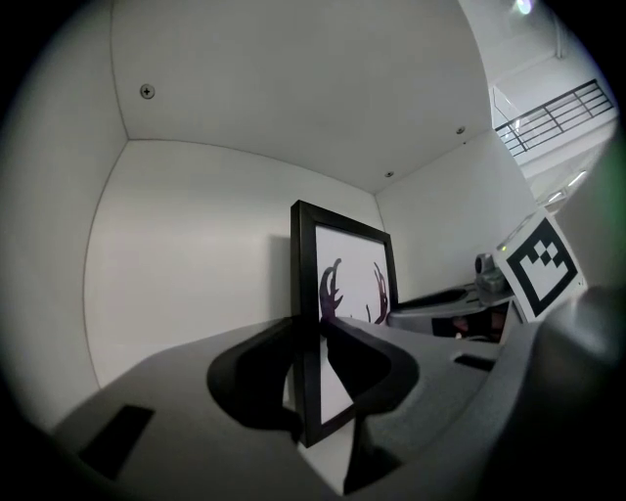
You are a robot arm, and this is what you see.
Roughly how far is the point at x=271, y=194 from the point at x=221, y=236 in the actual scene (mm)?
68 mm
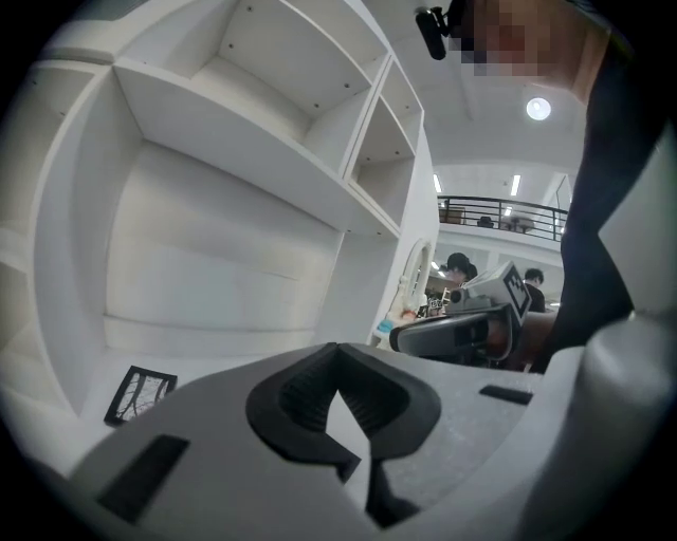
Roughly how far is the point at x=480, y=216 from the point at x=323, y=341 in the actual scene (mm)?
4741 mm
